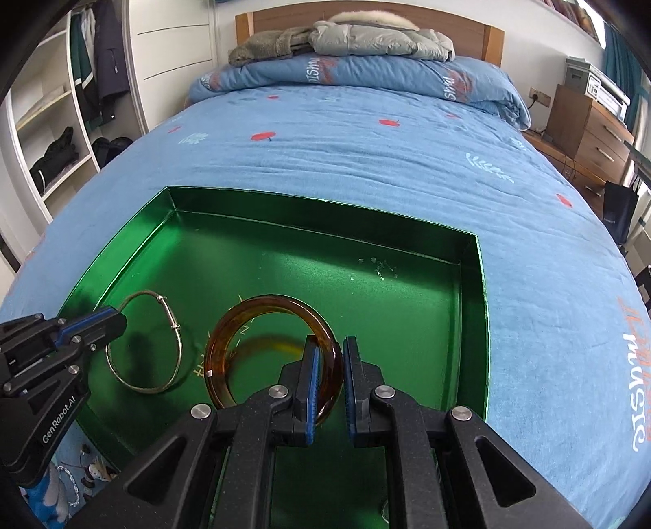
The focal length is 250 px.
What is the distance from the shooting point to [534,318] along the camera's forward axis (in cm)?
15.3

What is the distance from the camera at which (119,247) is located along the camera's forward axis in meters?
0.171

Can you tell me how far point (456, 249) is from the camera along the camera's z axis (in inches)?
6.80

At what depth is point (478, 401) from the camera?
9.7 cm

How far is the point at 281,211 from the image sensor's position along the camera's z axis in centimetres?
20.0

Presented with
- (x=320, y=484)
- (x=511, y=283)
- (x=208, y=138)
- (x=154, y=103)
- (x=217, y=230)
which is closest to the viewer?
(x=320, y=484)

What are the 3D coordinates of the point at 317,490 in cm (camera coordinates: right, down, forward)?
(-0.7, 10.6, 9.2)

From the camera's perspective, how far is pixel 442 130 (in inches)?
17.34

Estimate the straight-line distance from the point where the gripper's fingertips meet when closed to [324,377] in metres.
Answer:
0.024

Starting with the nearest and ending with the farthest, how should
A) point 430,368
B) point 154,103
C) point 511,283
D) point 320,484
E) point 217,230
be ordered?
point 320,484, point 430,368, point 511,283, point 217,230, point 154,103

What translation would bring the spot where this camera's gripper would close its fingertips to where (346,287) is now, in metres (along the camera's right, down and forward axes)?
(0.009, -0.030, 0.043)

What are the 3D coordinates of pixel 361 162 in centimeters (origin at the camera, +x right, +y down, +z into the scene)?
(3.9, -15.0, 30.1)

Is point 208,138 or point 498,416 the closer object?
point 498,416

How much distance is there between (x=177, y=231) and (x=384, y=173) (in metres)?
0.243

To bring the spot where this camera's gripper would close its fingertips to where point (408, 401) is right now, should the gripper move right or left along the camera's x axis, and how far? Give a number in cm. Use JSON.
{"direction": "right", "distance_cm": 2.3}

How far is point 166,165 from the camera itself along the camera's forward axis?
1.086ft

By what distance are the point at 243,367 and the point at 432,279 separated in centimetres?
14.2

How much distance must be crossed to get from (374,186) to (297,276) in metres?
0.147

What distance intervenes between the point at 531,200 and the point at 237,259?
1.321ft

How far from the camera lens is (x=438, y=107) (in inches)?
23.87

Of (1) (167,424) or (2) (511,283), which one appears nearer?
(1) (167,424)

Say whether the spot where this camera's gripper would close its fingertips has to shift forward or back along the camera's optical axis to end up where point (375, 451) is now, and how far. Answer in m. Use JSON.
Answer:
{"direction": "back", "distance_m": 0.023}

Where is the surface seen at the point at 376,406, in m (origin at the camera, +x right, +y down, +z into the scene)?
(0.014, 0.041, 0.072)

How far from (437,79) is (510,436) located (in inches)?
42.78

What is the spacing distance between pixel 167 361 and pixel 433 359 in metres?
0.171

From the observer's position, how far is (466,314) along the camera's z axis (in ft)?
0.487

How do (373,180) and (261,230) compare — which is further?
(373,180)
